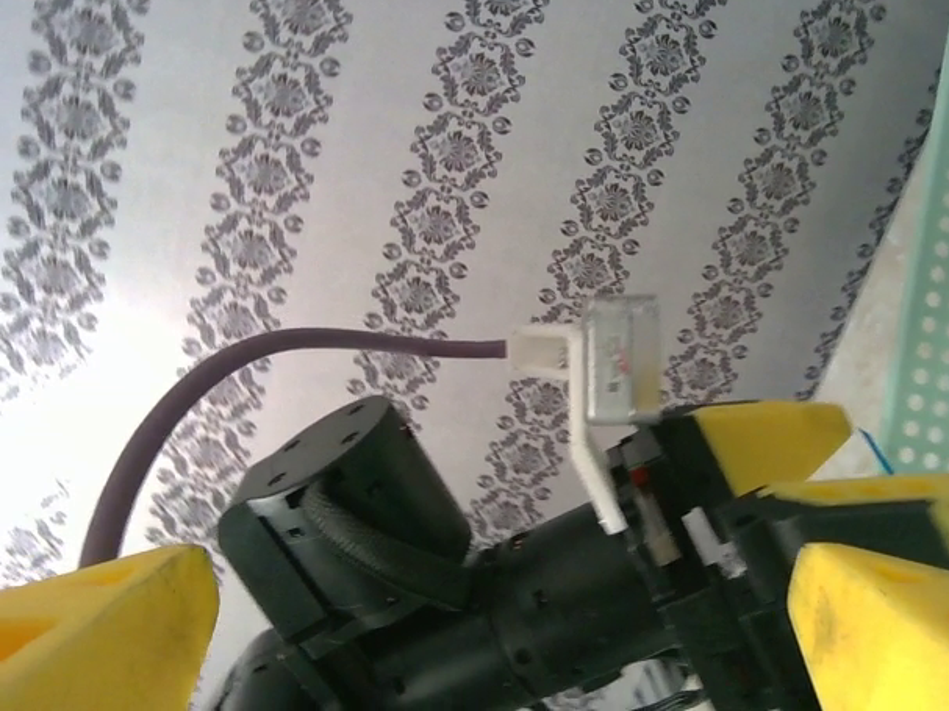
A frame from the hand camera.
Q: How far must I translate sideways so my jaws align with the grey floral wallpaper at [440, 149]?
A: 4.6 centimeters left
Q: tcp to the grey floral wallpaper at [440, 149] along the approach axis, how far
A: approximately 43.1 centimeters
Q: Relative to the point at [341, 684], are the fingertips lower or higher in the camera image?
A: higher
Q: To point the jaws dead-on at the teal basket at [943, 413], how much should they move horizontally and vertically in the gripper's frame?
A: 24.6 centimeters right, 10.9 centimeters down
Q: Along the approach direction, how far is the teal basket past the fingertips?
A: approximately 21.7 centimeters
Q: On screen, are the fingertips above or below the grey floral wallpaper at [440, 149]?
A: below
